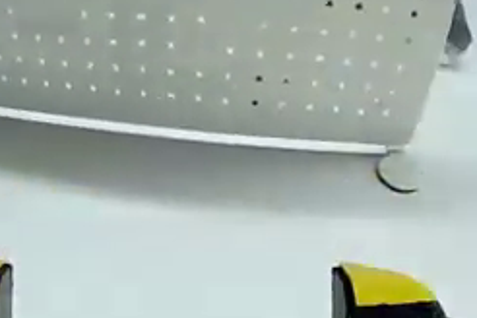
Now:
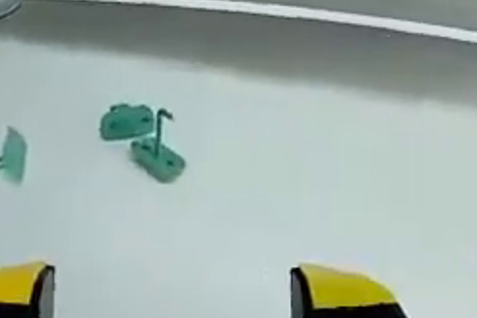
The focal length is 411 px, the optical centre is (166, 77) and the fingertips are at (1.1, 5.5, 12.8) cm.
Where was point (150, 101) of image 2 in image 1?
out of view
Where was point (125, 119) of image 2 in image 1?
out of view
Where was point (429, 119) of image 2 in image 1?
[237, 226]
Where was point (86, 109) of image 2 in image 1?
out of view
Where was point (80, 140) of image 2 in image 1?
out of view
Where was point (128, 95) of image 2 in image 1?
out of view
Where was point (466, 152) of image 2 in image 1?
[268, 254]
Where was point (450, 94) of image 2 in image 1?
[260, 200]
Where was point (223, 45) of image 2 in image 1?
[35, 157]
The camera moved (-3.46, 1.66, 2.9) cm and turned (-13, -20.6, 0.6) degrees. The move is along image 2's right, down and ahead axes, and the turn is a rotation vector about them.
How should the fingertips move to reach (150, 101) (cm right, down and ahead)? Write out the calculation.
In image 1: out of view, so can't triangulate
Depth by eye ≈ 34.2 cm
Right of the camera = (x - centre x) · depth / focal length = (150 - 166) · 34.2 / 411 = -1.3 cm
Down from the camera = (y - centre y) · depth / focal length = (101 - 77) · 34.2 / 411 = 2.0 cm
Offset = (right, down, depth) - fingertips = (-1.3, 2.0, 34.2) - (1.1, 5.5, 12.8) = (-2.4, -3.5, 21.4) cm
Between the fingers? no
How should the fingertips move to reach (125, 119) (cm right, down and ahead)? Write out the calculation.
In image 1: out of view, so can't triangulate
Depth by eye ≈ 32.3 cm
Right of the camera = (x - centre x) · depth / focal length = (125 - 166) · 32.3 / 411 = -3.2 cm
Down from the camera = (y - centre y) · depth / focal length = (119 - 77) · 32.3 / 411 = 3.3 cm
Offset = (right, down, depth) - fingertips = (-3.2, 3.3, 32.3) - (1.1, 5.5, 12.8) = (-4.3, -2.2, 19.5) cm
Between the fingers? no
